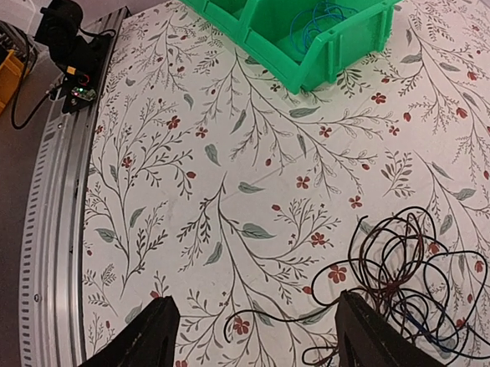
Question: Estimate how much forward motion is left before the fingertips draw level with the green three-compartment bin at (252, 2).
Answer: 304 millimetres.

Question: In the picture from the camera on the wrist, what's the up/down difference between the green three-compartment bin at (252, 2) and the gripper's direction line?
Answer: 134 millimetres up.

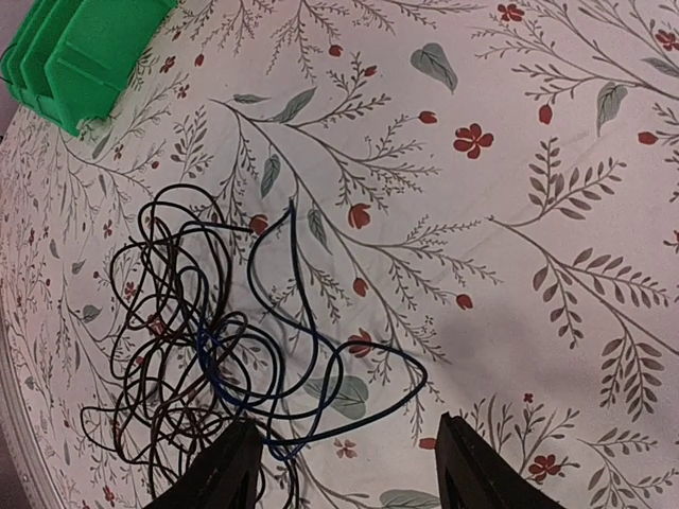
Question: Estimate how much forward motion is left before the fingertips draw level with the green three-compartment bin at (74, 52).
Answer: 186 millimetres.

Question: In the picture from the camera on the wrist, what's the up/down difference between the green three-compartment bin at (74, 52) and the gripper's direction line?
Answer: 144 millimetres up.

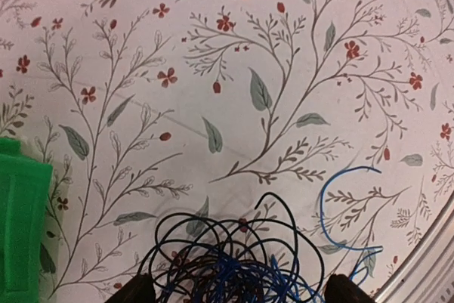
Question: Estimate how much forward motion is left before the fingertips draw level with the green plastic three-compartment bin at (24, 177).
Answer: 45 millimetres.

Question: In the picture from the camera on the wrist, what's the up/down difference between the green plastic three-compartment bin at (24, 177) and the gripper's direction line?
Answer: 22 millimetres up.

